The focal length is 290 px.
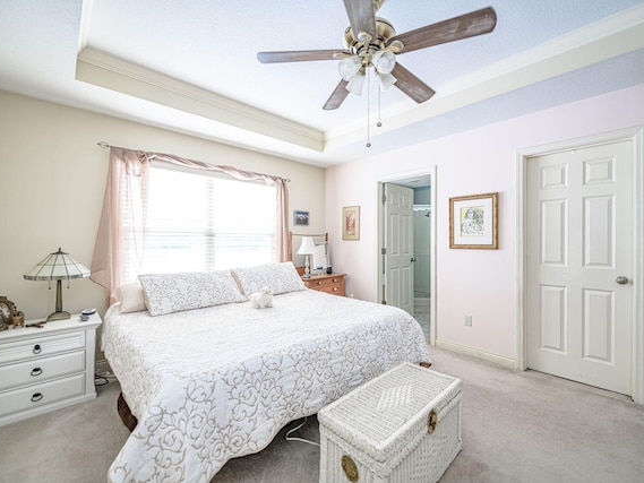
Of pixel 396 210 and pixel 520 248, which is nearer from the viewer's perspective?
pixel 520 248

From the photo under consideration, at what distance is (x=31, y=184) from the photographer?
251cm

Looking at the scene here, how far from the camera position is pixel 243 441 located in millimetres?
1435

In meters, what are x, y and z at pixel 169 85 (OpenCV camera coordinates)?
(-1.37, -1.41, 2.65)

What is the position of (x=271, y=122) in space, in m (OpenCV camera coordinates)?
(-0.59, -1.37, 3.37)

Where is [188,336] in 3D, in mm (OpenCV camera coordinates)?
(-871, 619, 1920)

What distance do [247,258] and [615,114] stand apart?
12.7 ft

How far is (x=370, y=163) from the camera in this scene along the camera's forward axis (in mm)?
4171

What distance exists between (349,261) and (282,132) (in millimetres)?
2091

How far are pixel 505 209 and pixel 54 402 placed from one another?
4.18 metres

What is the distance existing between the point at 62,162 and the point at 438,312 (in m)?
4.10

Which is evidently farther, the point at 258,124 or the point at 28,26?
the point at 258,124

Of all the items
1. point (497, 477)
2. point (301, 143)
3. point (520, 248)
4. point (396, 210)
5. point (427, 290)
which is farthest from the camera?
point (427, 290)

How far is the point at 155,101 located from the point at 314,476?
306cm

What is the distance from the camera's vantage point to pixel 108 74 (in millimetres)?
2381

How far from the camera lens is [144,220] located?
3001 mm

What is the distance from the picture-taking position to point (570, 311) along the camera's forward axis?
260 centimetres

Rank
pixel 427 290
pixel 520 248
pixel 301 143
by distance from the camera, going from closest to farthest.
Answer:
pixel 520 248
pixel 301 143
pixel 427 290

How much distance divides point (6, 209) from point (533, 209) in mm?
4638

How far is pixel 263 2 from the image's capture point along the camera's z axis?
5.87ft

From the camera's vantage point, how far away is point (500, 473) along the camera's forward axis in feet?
5.10

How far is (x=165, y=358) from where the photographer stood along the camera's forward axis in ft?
5.14

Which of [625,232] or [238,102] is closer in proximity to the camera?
[625,232]
